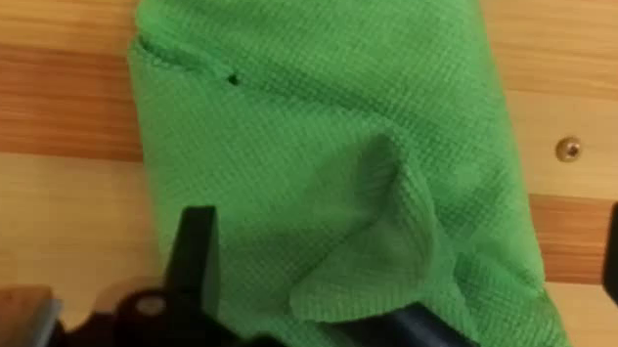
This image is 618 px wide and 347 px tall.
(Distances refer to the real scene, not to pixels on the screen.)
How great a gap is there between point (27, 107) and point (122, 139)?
28 millimetres

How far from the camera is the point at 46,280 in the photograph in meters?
0.224

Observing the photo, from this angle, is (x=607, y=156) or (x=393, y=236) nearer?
(x=393, y=236)

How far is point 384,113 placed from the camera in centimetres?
20.0

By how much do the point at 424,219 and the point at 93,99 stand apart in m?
0.101

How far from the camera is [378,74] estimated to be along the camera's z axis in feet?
0.641

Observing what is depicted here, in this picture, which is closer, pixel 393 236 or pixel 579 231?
pixel 393 236

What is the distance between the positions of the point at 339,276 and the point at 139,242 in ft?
0.217

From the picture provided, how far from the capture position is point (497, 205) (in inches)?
8.19

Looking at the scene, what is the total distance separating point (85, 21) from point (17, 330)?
0.408 ft

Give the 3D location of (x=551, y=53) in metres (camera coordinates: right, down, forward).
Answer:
(0.071, -0.036, 0.211)

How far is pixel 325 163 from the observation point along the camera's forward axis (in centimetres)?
19.9

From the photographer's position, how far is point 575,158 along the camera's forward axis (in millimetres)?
223

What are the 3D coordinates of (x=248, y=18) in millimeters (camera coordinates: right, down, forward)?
(-16, -42, 191)

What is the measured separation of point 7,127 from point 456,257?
137mm

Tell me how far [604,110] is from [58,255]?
0.568 ft

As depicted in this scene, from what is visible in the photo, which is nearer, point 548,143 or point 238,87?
point 238,87

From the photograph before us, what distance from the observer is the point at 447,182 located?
0.674ft

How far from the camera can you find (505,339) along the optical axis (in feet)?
0.706

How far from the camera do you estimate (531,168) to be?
223 millimetres

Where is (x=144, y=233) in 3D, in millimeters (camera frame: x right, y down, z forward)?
(-51, 19, 223)
